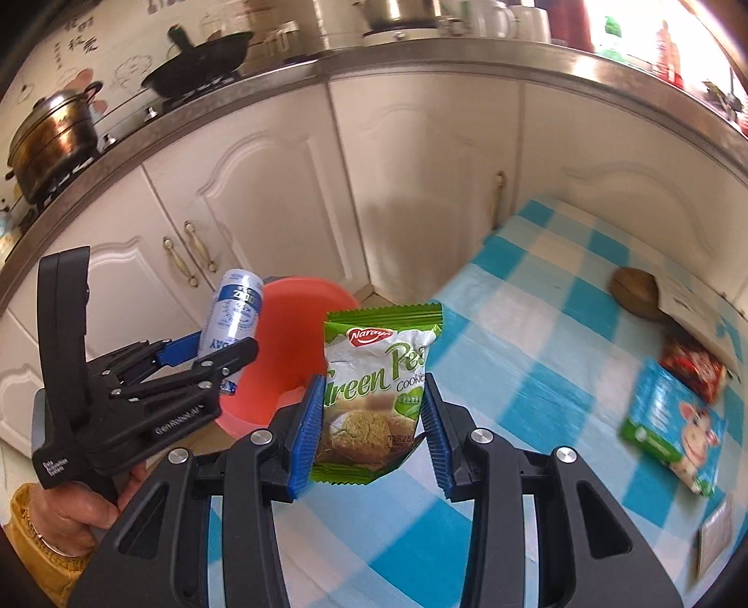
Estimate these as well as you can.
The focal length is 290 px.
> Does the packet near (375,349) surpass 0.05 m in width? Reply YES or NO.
NO.
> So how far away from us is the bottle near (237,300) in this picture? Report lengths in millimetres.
~196 mm.
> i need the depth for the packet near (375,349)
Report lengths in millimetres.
~113 mm.
